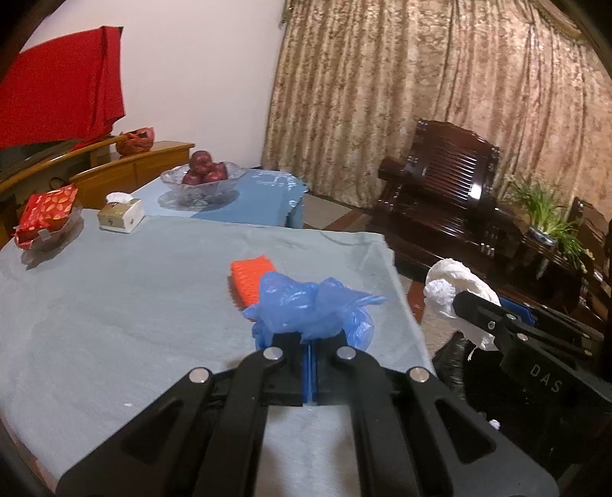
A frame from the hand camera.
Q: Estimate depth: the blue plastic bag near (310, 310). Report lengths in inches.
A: 4.4 in
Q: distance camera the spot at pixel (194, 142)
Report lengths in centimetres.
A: 161.5 cm
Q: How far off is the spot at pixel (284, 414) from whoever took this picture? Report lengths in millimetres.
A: 204 mm
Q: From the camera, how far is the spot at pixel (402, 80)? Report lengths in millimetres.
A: 1481 mm
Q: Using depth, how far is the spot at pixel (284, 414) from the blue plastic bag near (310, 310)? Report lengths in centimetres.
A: 17.4 cm
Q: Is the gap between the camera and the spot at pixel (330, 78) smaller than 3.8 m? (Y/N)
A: Y
